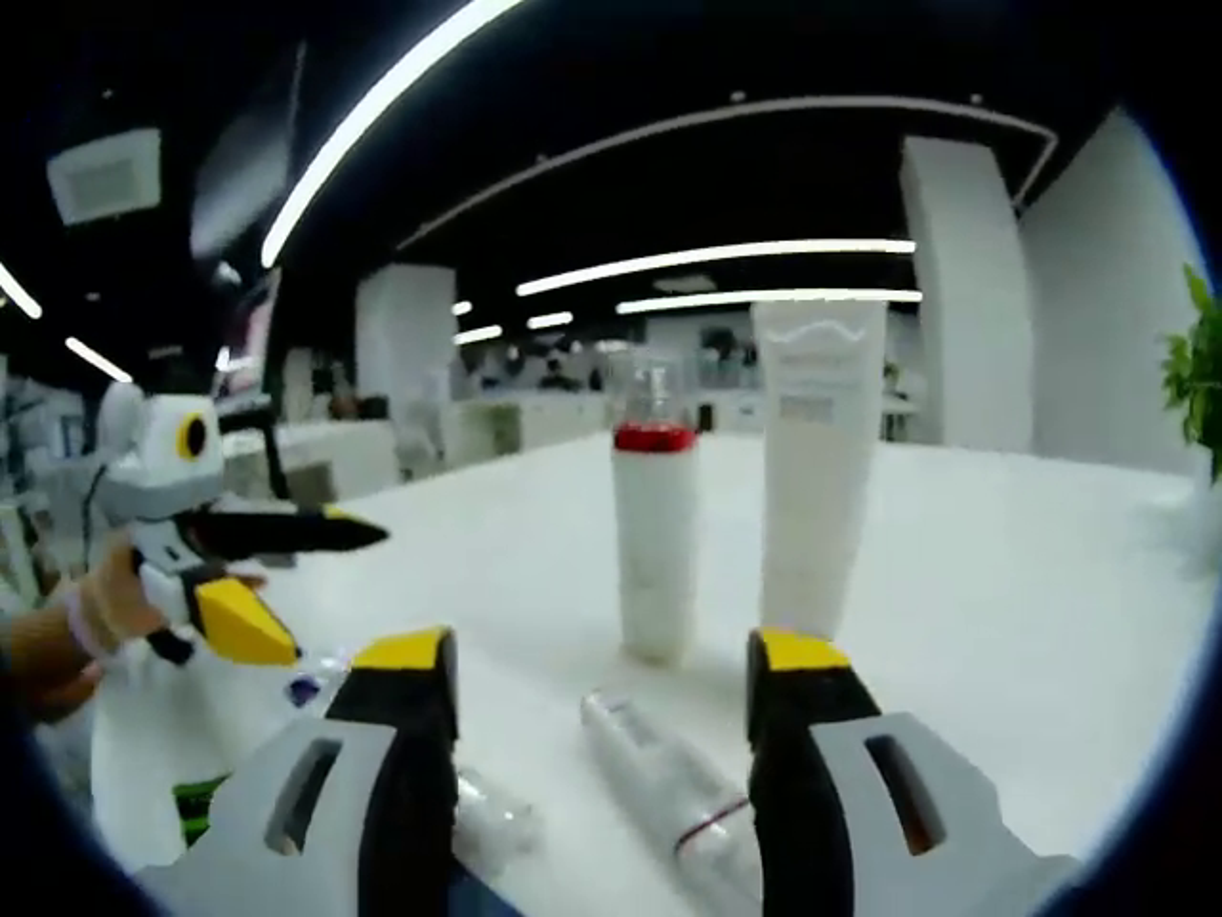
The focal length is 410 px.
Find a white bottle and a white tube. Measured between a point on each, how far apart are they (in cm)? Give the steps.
White bottle: pixel (655, 469), depth: about 18.4 cm
White tube: pixel (821, 348), depth: about 14.1 cm
Offset across the image: about 8.0 cm
Depth offset = 18.4 - 14.1 = 4.3 cm
Distance = sqrt(offset across the image^2 + depth offset^2) = sqrt(8.0^2 + 4.3^2) = 9.1 cm
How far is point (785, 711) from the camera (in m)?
0.064
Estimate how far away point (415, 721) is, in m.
0.063
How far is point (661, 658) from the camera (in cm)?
20.6
